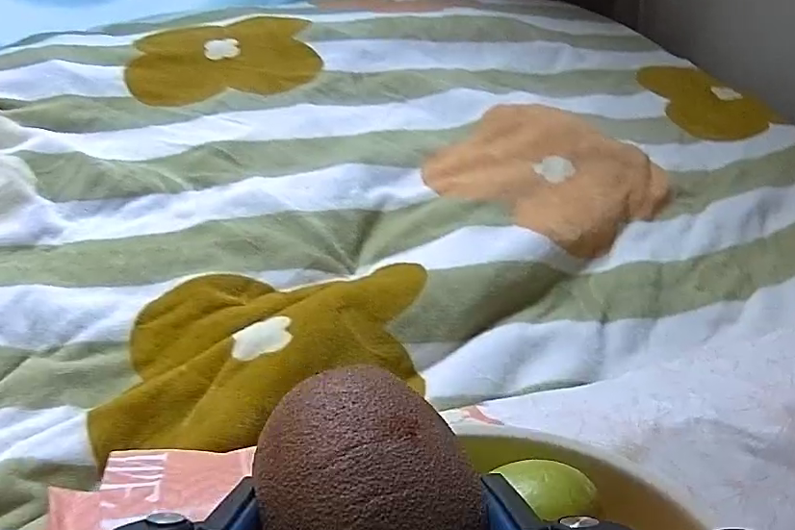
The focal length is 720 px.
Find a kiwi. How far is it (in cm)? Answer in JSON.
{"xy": [371, 509], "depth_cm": 12.4}
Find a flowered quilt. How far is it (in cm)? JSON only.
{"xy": [197, 201], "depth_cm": 72.2}
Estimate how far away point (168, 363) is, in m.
0.572
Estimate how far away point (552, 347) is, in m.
0.607
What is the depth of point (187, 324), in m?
0.601
